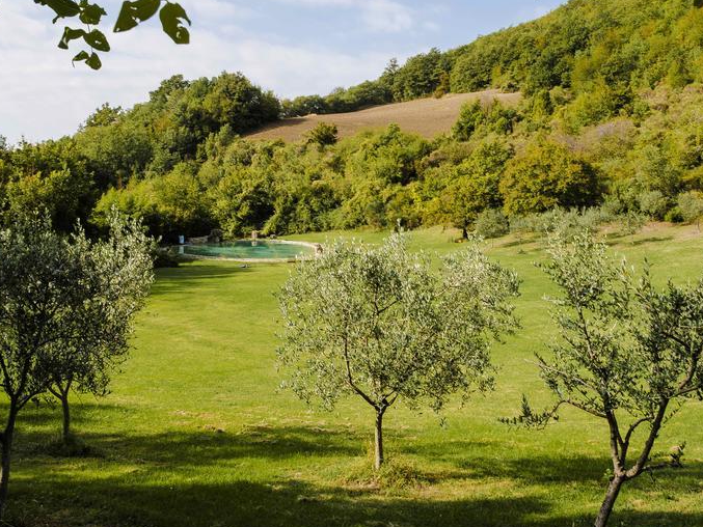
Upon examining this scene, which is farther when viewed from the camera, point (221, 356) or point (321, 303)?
point (221, 356)

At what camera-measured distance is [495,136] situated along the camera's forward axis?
70.8 metres

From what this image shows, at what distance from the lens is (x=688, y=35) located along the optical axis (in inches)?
2523

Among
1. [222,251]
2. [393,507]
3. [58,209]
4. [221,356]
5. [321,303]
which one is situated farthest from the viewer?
[222,251]

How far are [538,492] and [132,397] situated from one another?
1448 centimetres

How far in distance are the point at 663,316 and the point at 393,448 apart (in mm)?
9664

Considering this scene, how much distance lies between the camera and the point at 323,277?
1421 centimetres

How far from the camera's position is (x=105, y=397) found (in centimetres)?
2008

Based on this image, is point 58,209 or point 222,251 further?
point 222,251

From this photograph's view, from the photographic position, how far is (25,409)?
18603 millimetres

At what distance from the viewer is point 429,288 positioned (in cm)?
1447

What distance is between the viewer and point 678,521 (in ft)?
36.7

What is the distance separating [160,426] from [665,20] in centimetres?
7969

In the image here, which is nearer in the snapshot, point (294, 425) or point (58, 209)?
point (294, 425)

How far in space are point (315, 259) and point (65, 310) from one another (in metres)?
6.28

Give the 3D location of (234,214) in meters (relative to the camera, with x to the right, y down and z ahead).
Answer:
(-16.36, -6.94, 74.92)

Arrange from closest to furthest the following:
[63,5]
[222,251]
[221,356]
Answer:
[63,5]
[221,356]
[222,251]

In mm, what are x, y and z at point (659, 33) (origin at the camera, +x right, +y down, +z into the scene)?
(39224, -29389, 69050)

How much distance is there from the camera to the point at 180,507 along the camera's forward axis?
11334 mm

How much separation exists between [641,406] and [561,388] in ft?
3.62

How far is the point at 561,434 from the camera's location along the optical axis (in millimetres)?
17760

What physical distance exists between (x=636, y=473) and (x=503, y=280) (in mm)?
11036

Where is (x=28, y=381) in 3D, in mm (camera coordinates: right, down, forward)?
(-6461, 2340, 10838)
